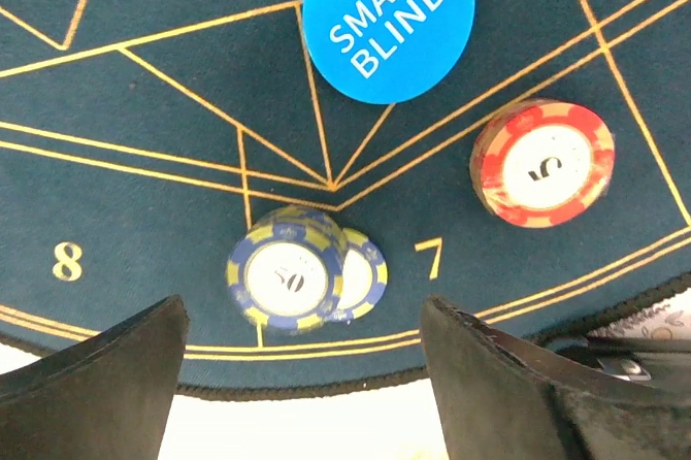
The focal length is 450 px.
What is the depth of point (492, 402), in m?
0.09
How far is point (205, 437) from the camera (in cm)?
22.5
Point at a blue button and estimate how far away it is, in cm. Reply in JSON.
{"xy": [386, 42], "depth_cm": 13.3}
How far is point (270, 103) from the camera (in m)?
0.15
